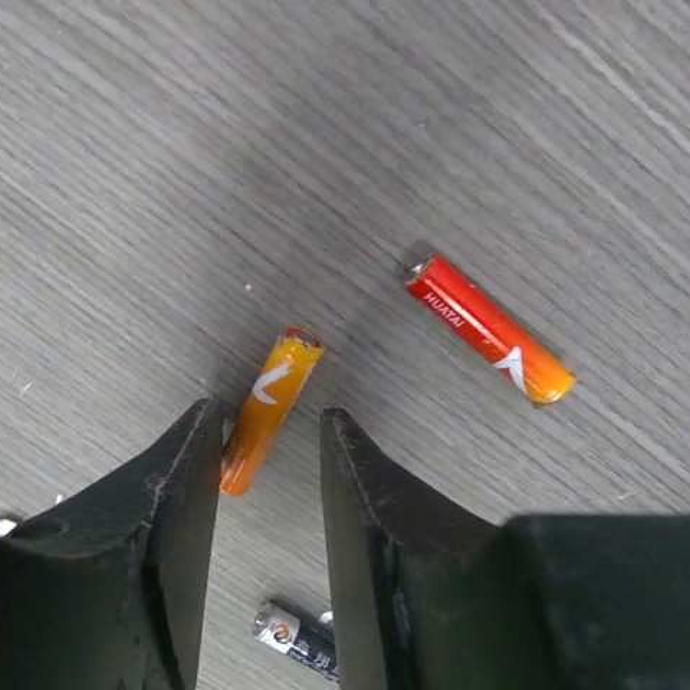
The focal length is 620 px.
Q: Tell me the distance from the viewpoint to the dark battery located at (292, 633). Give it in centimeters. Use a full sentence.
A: Along the camera's viewing axis, the dark battery located at (292, 633) is 16.7 cm out.
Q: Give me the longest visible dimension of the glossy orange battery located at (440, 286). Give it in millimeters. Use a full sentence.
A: Along its longest axis, the glossy orange battery located at (440, 286) measures 44 mm.
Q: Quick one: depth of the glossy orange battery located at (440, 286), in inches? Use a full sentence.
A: The estimated depth of the glossy orange battery located at (440, 286) from the camera is 5.1 in.
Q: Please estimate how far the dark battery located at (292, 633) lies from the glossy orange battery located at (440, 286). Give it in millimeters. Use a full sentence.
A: The glossy orange battery located at (440, 286) lies at a distance from the dark battery located at (292, 633) of about 102 mm.
